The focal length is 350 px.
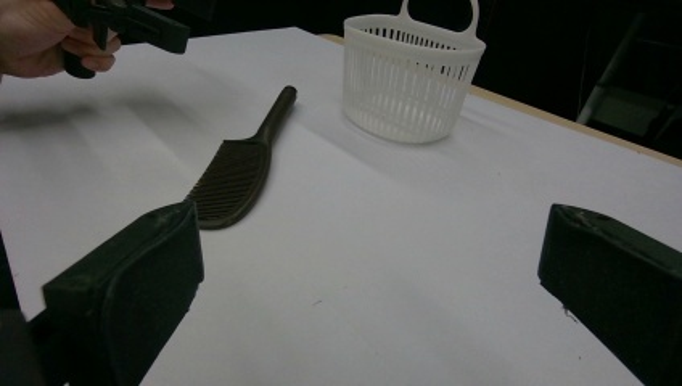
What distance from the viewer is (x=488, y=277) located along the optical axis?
0.22 metres

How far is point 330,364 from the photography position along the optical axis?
167 millimetres

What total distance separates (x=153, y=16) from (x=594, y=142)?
46.1 centimetres

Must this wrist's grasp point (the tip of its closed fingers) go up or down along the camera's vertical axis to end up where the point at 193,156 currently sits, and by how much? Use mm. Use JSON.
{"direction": "up", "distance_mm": 37}

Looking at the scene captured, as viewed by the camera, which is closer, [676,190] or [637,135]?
[676,190]

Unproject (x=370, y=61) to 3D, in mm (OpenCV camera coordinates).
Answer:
(28, -120, 320)

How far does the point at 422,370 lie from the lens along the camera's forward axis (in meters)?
0.17

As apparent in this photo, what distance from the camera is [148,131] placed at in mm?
330

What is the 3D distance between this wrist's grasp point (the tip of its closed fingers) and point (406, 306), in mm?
106

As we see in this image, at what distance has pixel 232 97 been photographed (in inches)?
16.07

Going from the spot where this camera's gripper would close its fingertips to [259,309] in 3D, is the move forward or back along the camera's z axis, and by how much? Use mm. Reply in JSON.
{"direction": "forward", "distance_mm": 75}

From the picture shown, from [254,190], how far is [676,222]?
338 millimetres

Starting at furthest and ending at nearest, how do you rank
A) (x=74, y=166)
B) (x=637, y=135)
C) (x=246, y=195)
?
(x=637, y=135)
(x=74, y=166)
(x=246, y=195)

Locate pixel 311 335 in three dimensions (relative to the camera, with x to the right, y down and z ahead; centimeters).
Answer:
(-1.5, 7.3, 17.8)

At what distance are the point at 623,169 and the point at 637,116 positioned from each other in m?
1.38

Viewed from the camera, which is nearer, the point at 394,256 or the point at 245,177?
the point at 394,256

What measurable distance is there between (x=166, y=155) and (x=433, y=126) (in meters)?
0.25

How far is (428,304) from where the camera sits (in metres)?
0.20

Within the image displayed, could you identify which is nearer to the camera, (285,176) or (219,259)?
(219,259)

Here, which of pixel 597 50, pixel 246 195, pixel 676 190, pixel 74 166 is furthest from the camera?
pixel 597 50

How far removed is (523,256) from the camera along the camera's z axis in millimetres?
237

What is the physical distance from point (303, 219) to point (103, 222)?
0.13 metres

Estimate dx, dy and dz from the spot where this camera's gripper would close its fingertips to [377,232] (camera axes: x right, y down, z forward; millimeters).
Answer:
(17, 21, 132)

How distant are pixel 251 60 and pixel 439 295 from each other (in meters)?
0.46

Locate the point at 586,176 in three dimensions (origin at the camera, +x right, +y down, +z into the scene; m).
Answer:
(0.234, -0.016, 0.331)

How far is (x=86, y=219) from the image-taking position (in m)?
0.23

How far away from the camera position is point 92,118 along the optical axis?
13.44 inches
